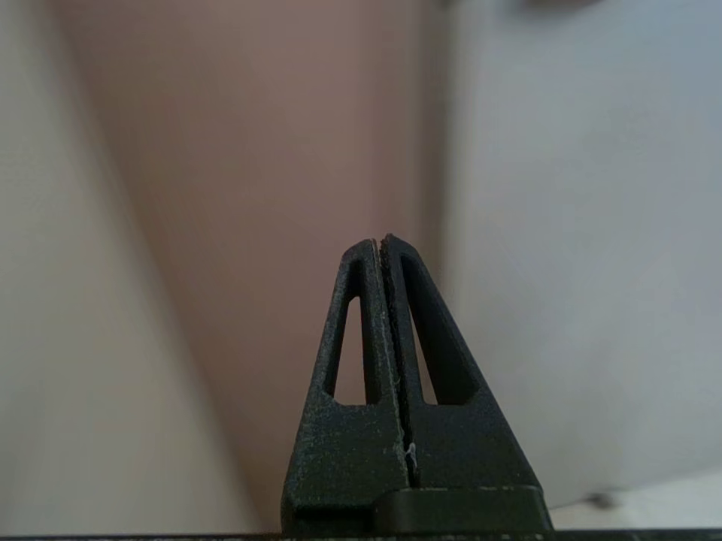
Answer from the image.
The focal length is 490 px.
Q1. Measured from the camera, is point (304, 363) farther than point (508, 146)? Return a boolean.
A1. true

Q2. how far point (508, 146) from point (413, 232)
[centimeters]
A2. 12.2cm

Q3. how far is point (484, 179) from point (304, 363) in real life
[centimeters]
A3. 30.6cm

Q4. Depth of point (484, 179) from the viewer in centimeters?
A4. 47.2cm

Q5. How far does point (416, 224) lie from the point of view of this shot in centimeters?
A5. 50.1cm

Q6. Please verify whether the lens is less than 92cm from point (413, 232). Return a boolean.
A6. true

